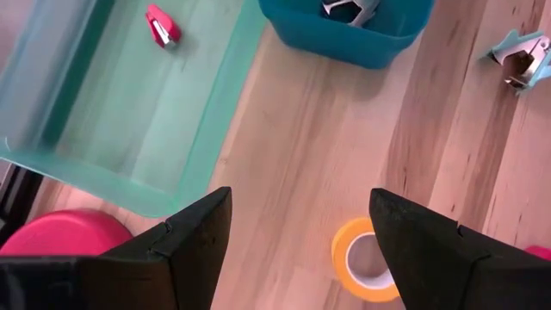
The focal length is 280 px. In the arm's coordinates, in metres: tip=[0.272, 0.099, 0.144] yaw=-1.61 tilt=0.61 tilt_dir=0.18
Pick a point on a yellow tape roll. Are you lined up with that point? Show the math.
Yellow tape roll: at (375, 289)
Spot straight below the gripper: (313, 217)
Gap right in the image ≈ 0.045 m
Gap up in the image ≈ -0.054 m
Image right, in the arm's axes = (cos(yaw), sin(yaw)) = (cos(-1.61), sin(-1.61)) = (-0.039, -0.999)
Image up, in the arm's axes = (-sin(yaw), cos(yaw)) = (0.999, -0.039)
Move = gap right × image right + gap up × image up = 0.045 × (-0.039, -0.999) + (-0.054) × (0.999, -0.039) = (-0.056, -0.043) m
Goal = tip + move = (0.272, 0.099) + (-0.056, -0.043) = (0.216, 0.056) m
Length of the move = √((-0.056)² + (-0.043)²) = 0.071 m
Lined up (within 0.02 m)? 0.071 ≥ 0.02, so no
